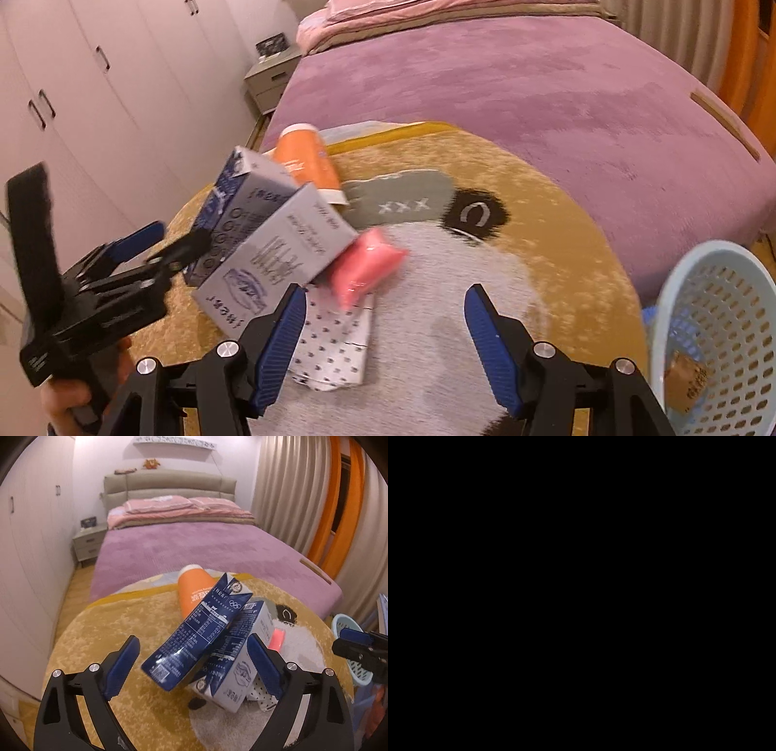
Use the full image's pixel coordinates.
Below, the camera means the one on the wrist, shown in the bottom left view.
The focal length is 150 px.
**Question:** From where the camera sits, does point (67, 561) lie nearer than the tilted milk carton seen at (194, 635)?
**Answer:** nope

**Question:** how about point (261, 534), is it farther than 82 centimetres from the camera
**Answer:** yep

